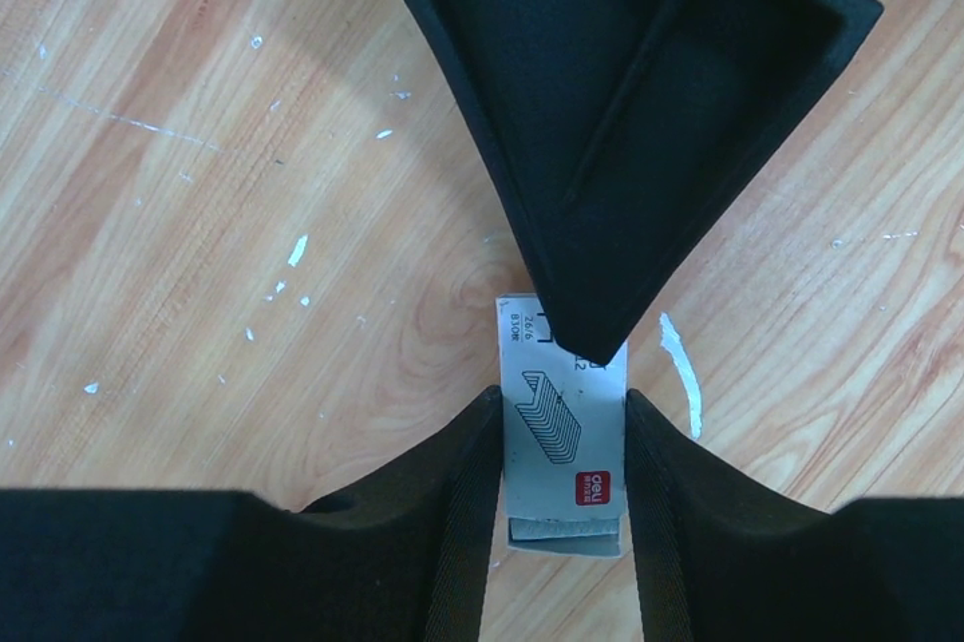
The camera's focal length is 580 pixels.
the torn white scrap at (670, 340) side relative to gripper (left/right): right
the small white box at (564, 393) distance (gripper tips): 1.4 cm
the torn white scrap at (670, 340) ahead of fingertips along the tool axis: 1.4 cm
